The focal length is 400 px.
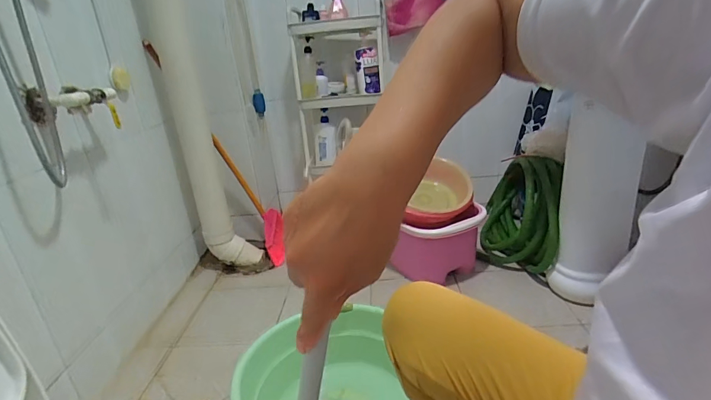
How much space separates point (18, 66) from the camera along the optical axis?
854 millimetres

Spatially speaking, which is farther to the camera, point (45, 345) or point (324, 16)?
point (324, 16)

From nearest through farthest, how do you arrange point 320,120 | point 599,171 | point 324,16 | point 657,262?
point 657,262
point 599,171
point 324,16
point 320,120

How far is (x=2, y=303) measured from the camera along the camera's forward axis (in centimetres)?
80.4

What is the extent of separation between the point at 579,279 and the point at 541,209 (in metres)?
0.248

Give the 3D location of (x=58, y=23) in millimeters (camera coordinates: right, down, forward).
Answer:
(-721, -428, 966)

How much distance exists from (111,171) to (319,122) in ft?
2.412

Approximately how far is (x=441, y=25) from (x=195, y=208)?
1401 mm

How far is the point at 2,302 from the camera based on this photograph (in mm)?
802

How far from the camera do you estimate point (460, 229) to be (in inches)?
49.05

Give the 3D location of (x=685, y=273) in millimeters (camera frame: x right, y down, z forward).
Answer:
(168, 37, 203)

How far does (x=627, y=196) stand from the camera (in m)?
1.116

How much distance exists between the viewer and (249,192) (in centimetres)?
164.8

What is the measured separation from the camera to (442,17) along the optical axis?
13.44 inches

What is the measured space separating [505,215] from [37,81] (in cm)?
156.9

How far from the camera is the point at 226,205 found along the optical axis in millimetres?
1630

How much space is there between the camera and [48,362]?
88.8 cm

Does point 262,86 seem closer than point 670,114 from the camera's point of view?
No

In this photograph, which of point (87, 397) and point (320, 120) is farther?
point (320, 120)

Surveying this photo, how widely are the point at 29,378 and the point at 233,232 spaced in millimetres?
1092

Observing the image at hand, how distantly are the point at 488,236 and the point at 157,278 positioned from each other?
1.187 metres

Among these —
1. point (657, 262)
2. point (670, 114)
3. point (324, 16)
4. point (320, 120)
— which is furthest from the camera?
point (320, 120)

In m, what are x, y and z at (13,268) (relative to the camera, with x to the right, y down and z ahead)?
(-0.712, 0.144, 0.829)
